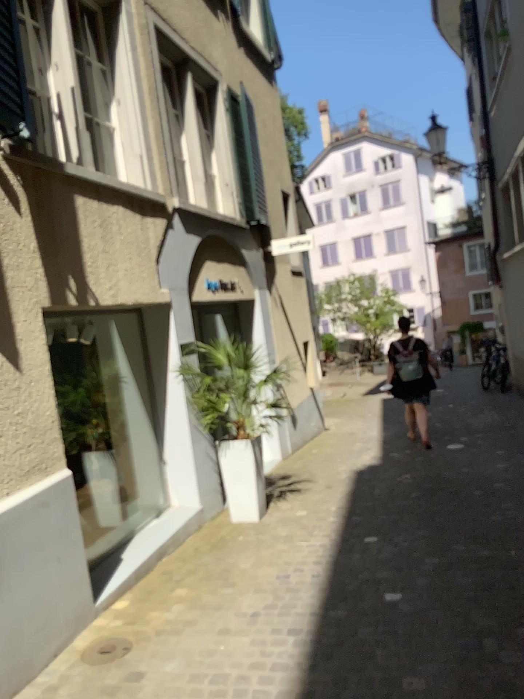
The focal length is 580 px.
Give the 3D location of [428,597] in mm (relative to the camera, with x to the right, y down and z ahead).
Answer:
(894, 1354, 3121)

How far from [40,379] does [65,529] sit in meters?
0.85

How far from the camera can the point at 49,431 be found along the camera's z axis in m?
3.14

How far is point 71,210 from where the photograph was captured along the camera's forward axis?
3.61 metres

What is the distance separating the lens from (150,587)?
3670mm

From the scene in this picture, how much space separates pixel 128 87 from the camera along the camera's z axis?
468 cm

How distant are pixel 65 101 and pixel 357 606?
12.4 ft

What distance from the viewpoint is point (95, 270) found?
150 inches

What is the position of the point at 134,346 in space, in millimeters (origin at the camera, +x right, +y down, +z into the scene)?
(-1101, -6, 4914)

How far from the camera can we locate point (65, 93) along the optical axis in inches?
159

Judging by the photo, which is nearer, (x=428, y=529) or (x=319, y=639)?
(x=319, y=639)

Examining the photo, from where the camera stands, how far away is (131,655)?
285cm

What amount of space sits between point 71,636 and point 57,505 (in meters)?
0.70

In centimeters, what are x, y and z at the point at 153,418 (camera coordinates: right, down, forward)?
(-94, 60, 494)

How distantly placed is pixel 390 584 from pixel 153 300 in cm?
263

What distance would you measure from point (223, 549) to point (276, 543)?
38 centimetres

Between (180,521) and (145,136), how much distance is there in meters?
3.19

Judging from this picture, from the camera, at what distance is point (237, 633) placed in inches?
116

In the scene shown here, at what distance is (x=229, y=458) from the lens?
4.80 meters
